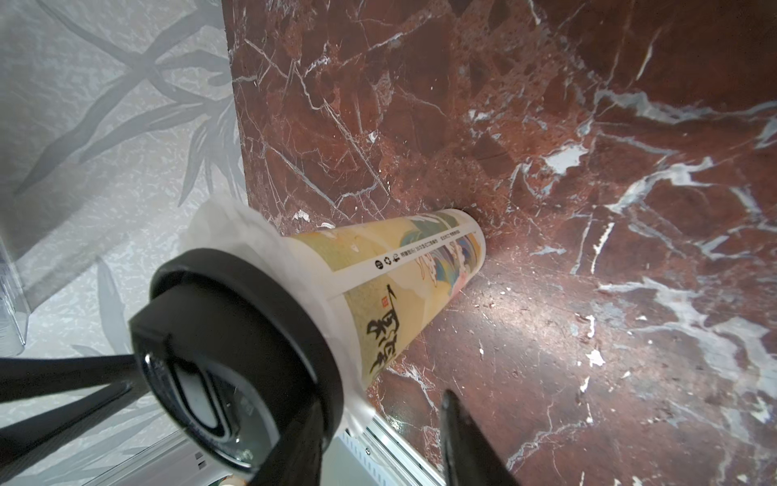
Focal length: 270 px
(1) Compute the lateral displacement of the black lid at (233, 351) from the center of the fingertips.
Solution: left: 4.3 centimetres
